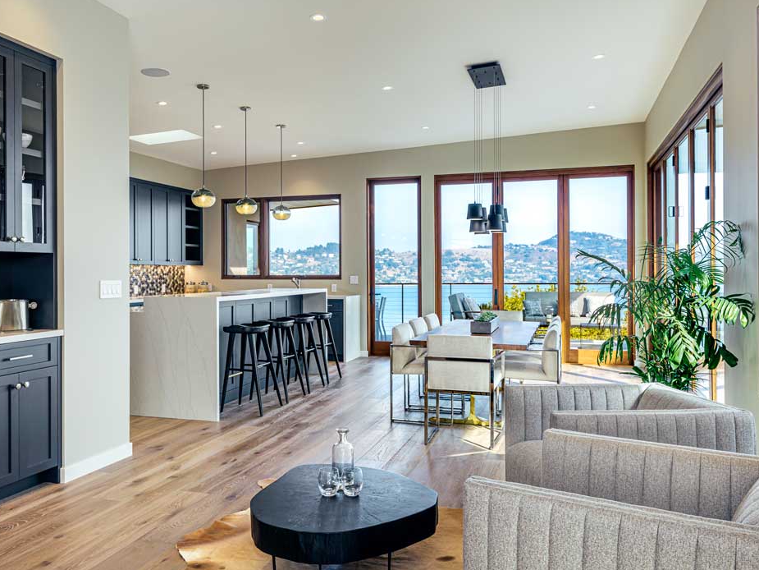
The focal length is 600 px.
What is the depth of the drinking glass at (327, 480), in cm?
242.2
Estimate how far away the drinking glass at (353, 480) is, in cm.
242.6
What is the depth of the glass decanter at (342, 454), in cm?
242.8
